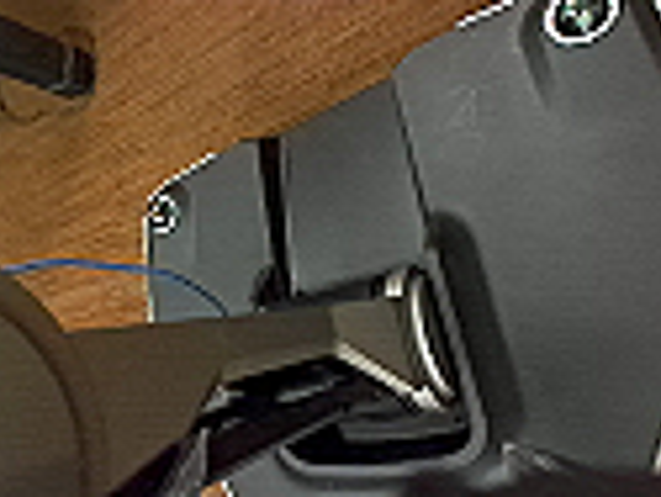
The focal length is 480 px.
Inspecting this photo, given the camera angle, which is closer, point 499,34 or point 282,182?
point 499,34

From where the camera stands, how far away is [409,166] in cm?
54.5

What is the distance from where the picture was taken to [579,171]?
1.429 feet

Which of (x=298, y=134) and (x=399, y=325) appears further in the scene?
(x=298, y=134)

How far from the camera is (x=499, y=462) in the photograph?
405 millimetres

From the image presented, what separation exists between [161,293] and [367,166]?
0.343m

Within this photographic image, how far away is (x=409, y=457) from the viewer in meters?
0.440

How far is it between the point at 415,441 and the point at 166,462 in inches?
13.36

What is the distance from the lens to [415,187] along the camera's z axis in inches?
21.02

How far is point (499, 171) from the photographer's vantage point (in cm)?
46.3

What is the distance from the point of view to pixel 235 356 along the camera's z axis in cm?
23.6

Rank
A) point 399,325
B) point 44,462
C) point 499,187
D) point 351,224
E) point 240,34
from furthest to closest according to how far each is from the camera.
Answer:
point 240,34 → point 351,224 → point 499,187 → point 399,325 → point 44,462

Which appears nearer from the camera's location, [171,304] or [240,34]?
[171,304]

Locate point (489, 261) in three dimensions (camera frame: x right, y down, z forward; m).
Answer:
(0.144, 0.012, 0.450)

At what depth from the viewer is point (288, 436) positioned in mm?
268

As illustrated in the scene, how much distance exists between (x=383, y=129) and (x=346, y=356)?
1.088 feet

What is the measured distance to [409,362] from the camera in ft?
1.249

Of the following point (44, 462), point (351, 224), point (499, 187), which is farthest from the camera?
point (351, 224)

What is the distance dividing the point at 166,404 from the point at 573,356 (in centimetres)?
35.0

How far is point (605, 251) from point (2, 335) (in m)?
0.434

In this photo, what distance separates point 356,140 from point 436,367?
0.318 metres

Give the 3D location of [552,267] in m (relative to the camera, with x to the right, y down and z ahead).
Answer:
(0.191, 0.016, 0.430)

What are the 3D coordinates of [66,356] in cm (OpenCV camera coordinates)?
(-7.5, 3.1, 13.1)
